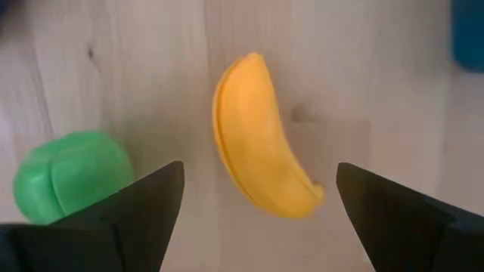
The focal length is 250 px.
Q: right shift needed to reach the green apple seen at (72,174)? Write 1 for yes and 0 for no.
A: 0
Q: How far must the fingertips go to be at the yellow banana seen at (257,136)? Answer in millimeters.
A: My estimate: 20 mm.
